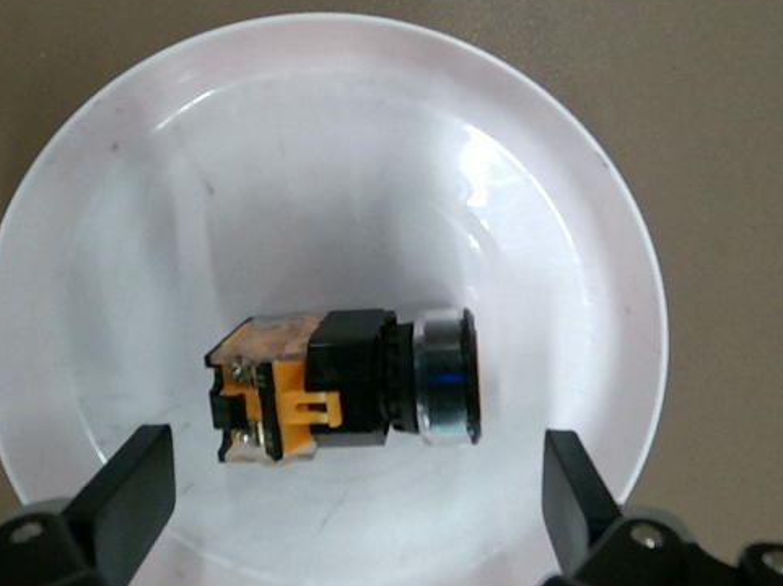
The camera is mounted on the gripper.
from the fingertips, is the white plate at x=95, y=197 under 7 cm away no
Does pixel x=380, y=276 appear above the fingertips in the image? yes
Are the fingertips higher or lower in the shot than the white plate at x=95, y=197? lower
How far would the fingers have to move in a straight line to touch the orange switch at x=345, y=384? 2.2 cm
